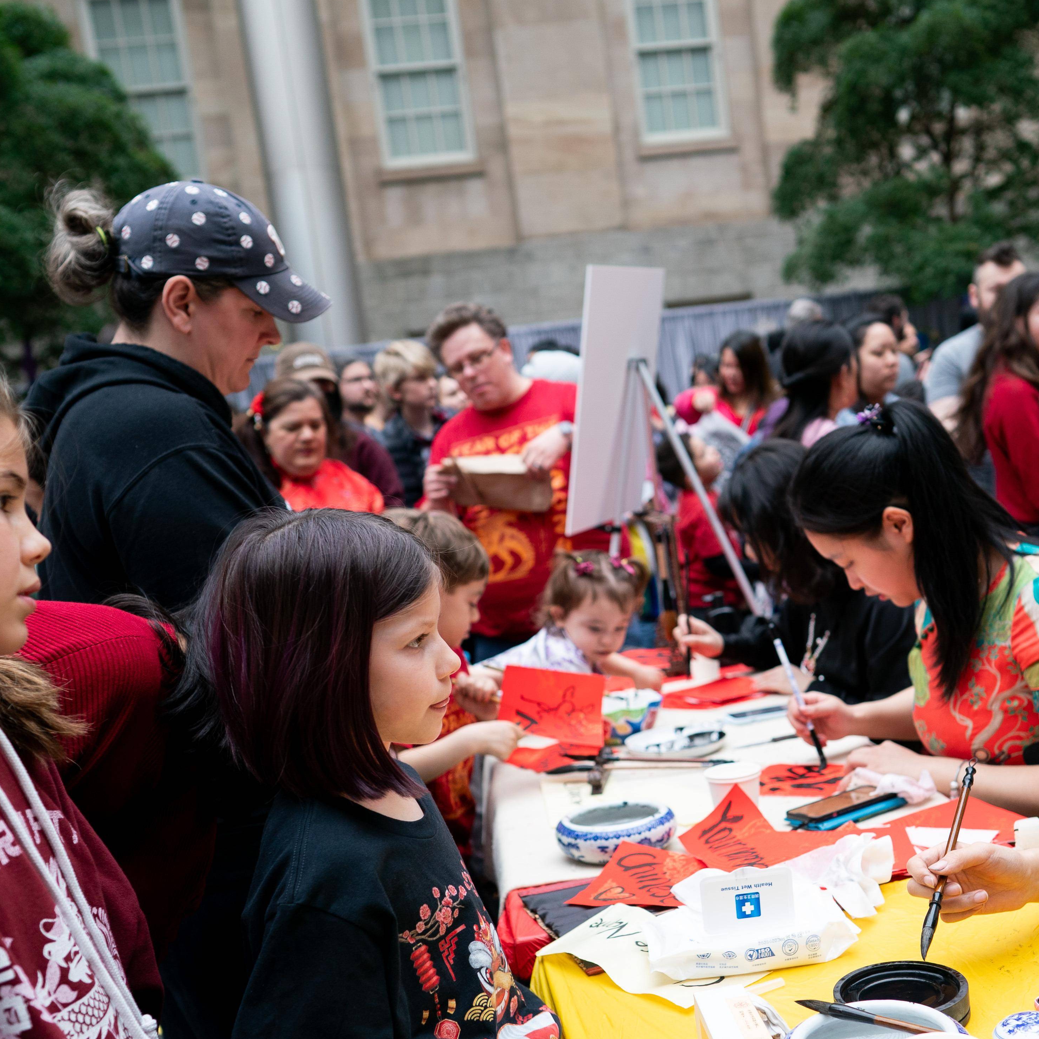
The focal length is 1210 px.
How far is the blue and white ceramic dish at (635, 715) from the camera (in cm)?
318.6
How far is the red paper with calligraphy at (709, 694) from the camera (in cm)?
356.4
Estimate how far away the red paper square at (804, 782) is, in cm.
252.5
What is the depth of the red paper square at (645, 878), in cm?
203.5
